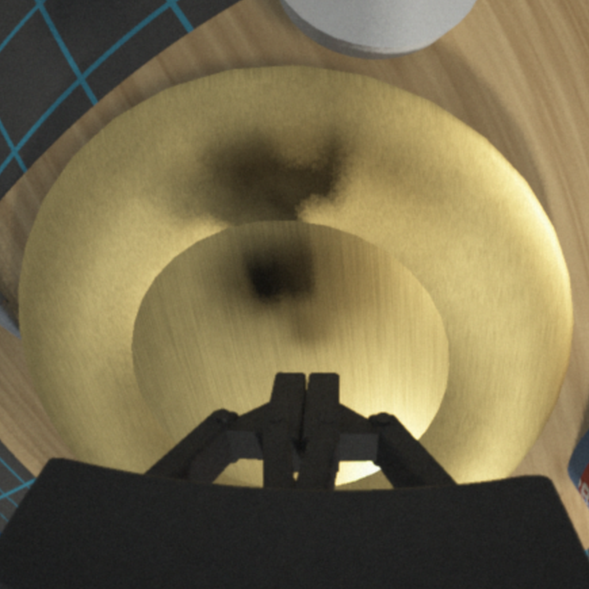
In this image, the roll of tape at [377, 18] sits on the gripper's right.
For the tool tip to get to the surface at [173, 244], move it five centimetres to the left, five centimetres up and two centimetres forward.
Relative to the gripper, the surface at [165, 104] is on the left.
